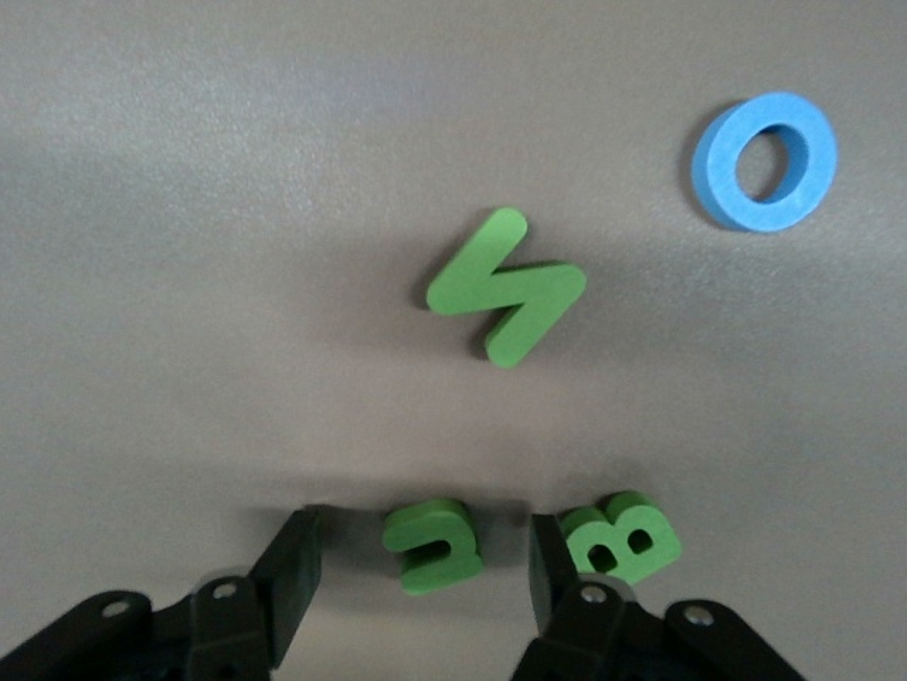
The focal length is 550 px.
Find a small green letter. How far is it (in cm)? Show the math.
Position in the image: (432, 535)
Endpoints: (418, 505), (445, 587)
Size in the image = √((445 − 418)² + (587 − 505)²) = 86 px
Physical size ≈ 2.5 cm
Distance = focal length × physical size ÷ size in the image = 550 × 2.5 ÷ 86 = 16.0 cm
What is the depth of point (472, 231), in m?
0.14
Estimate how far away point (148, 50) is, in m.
0.13
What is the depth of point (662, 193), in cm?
14.1
